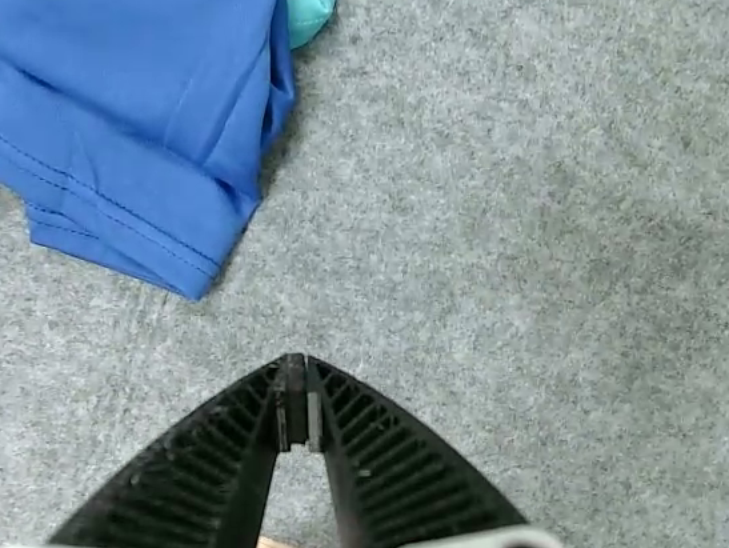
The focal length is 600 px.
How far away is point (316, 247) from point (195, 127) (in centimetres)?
7.2

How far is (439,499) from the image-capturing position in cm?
8.9

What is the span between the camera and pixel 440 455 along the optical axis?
98mm

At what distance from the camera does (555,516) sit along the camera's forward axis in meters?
0.285

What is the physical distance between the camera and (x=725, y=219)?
0.275 metres

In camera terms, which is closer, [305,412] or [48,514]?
[305,412]

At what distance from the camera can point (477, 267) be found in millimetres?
268

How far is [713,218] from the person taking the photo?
0.274 metres

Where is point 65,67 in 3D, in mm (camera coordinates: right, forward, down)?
(-105, 208, -73)

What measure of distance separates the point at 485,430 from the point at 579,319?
2.53 inches

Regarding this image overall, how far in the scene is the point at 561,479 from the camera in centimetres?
28.3

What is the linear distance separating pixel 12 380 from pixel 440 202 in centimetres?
20.0

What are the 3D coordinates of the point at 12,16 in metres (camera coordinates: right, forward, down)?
(-0.120, 0.201, -0.088)

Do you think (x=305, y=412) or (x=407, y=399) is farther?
(x=407, y=399)

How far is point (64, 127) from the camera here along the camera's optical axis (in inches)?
8.69

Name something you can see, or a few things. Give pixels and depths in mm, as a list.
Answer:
- rumpled blue shirt (104, 106): 215 mm

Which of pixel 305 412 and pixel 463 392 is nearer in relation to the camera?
pixel 305 412

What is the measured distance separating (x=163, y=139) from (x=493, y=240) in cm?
14.3
